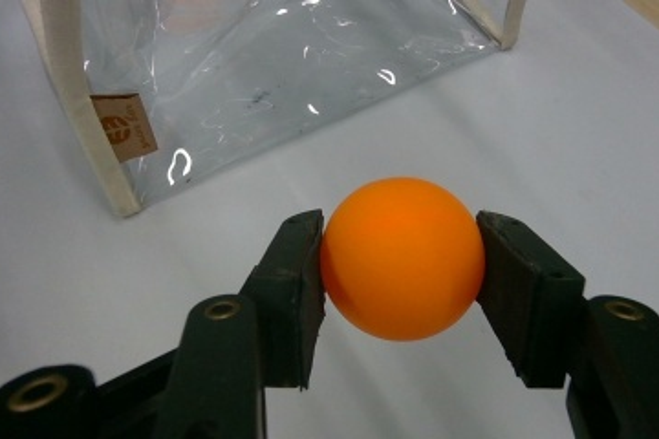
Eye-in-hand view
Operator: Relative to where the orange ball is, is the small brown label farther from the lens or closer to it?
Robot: Farther.
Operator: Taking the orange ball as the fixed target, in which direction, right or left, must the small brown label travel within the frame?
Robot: Right.
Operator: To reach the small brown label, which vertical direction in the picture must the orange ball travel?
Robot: Up.
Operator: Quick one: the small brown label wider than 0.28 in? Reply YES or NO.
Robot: YES.
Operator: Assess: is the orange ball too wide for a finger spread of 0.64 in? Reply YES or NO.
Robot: YES.
